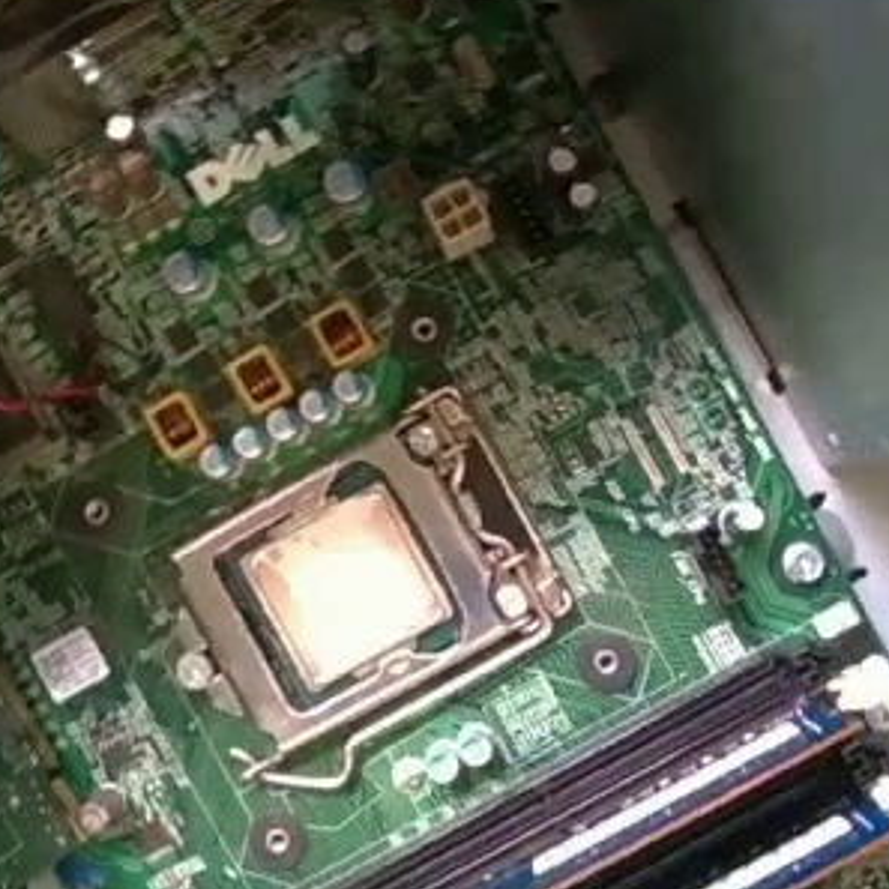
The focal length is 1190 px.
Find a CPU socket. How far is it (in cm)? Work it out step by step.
Position in the image: (387, 579)
Opposite edges: (210, 696), (522, 506)
Apparent size = √((522 − 210)² + (696 − 506)²) = 365 px
Real size ≈ 7.2 cm
Distance = focal length × real size ÷ apparent size = 1190 × 7.2 ÷ 365 = 23.5 cm
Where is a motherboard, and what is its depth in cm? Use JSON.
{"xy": [228, 546], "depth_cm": 23.2}
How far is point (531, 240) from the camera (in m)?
0.23
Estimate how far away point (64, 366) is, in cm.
23.7
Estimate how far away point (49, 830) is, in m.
0.22
